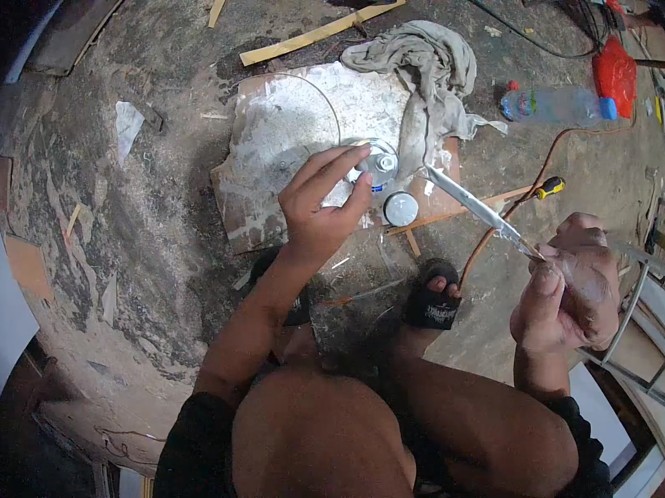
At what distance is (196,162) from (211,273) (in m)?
0.20

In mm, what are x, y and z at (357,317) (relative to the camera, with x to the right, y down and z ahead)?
(50, 137, 498)

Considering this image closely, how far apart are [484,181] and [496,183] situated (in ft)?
0.11

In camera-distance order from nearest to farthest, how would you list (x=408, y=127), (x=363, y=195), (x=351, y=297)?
(x=363, y=195), (x=408, y=127), (x=351, y=297)

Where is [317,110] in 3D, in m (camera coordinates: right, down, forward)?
(-0.027, -0.209, 0.345)

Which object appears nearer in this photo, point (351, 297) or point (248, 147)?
point (248, 147)

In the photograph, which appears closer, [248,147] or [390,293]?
[248,147]

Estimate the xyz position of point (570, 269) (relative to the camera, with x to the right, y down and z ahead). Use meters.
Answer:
(0.118, 0.010, 0.085)

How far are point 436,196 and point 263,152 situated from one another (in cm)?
29.7

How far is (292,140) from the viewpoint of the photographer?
360 millimetres

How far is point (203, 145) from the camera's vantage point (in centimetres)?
35.3

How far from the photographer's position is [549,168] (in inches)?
16.15

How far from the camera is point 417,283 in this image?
18.69 inches

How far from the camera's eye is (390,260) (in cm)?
45.8

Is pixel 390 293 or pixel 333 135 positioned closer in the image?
pixel 333 135

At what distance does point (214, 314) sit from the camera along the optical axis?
46.4 centimetres

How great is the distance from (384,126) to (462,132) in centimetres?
12.6

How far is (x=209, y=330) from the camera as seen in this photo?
0.47 m

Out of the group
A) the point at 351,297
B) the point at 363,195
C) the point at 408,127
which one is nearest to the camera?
the point at 363,195

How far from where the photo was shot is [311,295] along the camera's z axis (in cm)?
47.1

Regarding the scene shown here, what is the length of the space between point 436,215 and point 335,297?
9.49 inches

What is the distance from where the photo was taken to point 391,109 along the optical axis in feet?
1.16

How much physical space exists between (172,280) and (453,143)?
1.874ft
